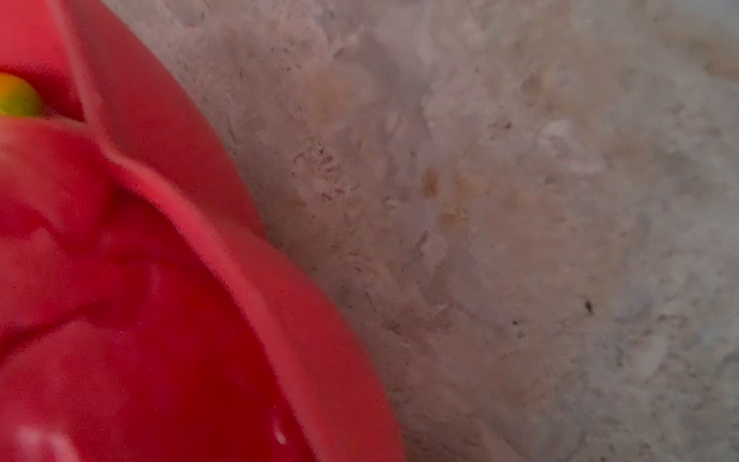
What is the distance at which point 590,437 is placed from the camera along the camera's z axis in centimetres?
9.3

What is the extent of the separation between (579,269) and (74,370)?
0.246 ft

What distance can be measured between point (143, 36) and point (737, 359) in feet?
0.518

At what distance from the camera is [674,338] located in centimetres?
8.0

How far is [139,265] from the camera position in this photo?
73mm

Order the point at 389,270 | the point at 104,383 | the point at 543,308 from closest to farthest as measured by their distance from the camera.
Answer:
the point at 104,383, the point at 543,308, the point at 389,270

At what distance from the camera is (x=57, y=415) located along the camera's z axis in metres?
0.066

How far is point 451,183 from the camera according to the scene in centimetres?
10.0

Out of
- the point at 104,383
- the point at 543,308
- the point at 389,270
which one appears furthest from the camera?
the point at 389,270

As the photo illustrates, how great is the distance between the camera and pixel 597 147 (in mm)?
80

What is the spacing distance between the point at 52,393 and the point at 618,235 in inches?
3.20

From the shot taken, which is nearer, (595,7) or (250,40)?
(595,7)

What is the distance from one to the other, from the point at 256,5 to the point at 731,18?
9.5 centimetres

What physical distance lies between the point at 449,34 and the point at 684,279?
2.14 inches

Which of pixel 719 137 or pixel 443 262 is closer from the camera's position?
pixel 719 137

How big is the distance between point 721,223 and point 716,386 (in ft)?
0.081

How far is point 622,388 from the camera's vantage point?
0.087 meters

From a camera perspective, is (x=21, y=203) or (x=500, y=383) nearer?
(x=21, y=203)

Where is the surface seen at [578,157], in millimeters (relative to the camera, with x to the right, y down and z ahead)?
(34, -11, 82)

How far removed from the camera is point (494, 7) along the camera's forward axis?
0.279 feet

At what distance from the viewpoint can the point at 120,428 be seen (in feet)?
0.221

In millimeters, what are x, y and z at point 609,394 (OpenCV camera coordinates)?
(43, 27, 89)

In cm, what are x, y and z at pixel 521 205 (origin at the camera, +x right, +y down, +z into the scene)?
(2.7, -0.4, 9.1)
